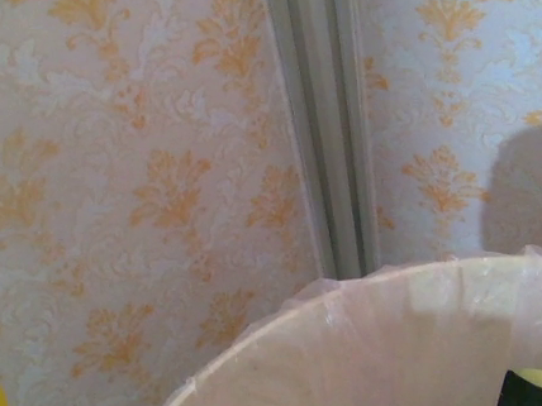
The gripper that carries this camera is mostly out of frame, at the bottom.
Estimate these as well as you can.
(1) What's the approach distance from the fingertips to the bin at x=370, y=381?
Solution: Around 0.07 m
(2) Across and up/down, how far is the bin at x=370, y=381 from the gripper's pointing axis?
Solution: 0.05 m to the right, then 0.07 m down
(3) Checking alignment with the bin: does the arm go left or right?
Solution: Right
